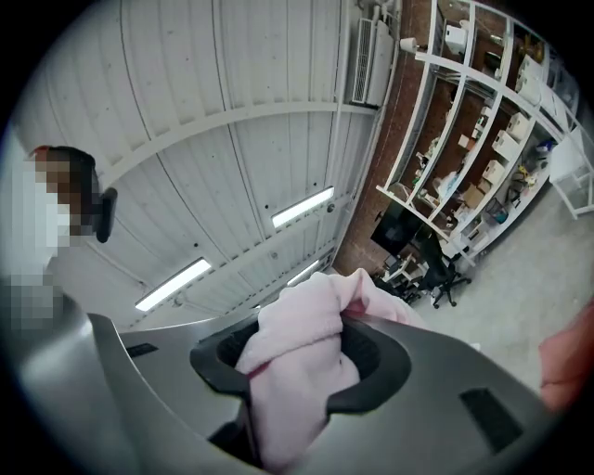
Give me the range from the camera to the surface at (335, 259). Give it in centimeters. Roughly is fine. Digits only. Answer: 591
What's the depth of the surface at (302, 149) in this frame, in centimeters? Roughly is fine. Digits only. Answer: 193
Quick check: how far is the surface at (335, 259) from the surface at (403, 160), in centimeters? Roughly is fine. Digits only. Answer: 471
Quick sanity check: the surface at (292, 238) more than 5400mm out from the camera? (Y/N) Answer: N.
